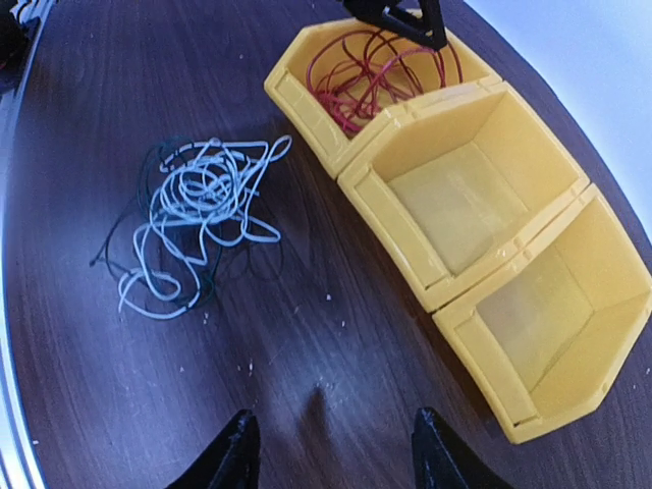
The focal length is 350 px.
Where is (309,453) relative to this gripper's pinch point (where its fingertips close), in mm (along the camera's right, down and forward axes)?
(-16, 90, 113)

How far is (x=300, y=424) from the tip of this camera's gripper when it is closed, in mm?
141

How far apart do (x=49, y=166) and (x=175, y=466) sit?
29.7cm

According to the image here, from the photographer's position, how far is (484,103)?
25.8 cm

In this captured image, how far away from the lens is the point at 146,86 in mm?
310

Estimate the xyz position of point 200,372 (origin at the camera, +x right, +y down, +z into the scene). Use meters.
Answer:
(-0.091, 0.090, 0.217)

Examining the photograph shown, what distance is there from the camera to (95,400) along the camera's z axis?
0.639ft

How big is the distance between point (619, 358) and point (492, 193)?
19.0cm

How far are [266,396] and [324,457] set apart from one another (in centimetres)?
5.9

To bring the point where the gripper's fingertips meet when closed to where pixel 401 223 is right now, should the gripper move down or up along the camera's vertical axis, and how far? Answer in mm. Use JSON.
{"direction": "up", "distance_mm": 67}

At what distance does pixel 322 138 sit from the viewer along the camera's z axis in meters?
0.260

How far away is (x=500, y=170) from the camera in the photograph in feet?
1.025

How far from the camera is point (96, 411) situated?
0.192m

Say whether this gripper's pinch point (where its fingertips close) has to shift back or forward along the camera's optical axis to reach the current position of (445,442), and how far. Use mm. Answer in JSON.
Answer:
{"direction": "back", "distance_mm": 23}

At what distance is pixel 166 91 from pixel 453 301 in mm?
333

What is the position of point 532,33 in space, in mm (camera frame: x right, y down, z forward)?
(322, -335, 418)

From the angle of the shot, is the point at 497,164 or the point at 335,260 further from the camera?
the point at 497,164

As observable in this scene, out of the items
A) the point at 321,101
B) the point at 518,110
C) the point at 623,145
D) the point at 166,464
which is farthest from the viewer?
the point at 623,145

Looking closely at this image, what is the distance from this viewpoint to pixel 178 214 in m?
0.211

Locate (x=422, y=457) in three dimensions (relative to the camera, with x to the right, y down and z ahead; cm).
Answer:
(2.6, 6.0, 8.1)

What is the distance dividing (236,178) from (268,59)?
0.187 meters

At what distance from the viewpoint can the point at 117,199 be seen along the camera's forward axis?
0.844 feet

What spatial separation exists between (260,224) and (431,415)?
20.9 centimetres

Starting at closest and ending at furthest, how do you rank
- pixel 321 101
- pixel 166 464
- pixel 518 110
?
pixel 166 464 < pixel 518 110 < pixel 321 101

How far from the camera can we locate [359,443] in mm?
212

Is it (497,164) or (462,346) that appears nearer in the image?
(462,346)

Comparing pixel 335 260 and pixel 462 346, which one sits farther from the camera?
pixel 335 260
